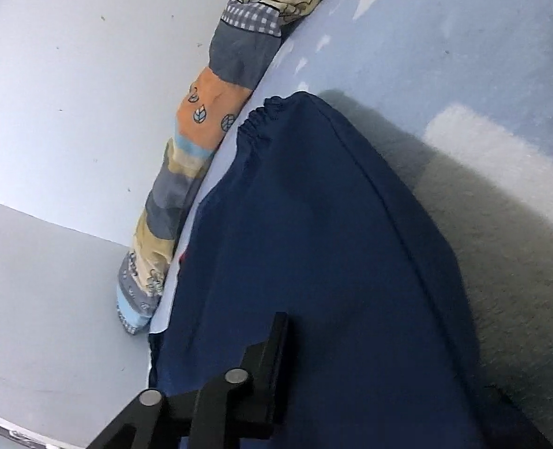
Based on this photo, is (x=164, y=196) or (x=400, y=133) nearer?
(x=400, y=133)

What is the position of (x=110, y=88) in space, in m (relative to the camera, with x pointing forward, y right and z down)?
(0.972, -0.714, -0.573)

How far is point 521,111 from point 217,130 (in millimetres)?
606

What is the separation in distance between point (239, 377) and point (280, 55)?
1.753 ft

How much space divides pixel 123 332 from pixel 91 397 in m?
0.35

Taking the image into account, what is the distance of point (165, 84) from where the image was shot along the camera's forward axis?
101.5 centimetres

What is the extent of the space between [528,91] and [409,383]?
4.44 inches

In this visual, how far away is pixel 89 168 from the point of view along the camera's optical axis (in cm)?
117.6

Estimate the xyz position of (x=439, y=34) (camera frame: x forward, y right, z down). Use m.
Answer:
(0.121, 0.089, -0.113)

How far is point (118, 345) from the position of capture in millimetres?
1048

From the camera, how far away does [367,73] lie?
18.0 cm

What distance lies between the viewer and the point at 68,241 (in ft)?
4.25

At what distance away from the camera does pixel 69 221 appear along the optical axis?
1331 mm

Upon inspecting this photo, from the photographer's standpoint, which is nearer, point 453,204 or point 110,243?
point 453,204

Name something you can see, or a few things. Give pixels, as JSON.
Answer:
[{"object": "garment", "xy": [334, 253]}]

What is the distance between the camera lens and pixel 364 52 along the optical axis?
192mm

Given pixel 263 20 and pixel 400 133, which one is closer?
pixel 400 133

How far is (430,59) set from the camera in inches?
4.87
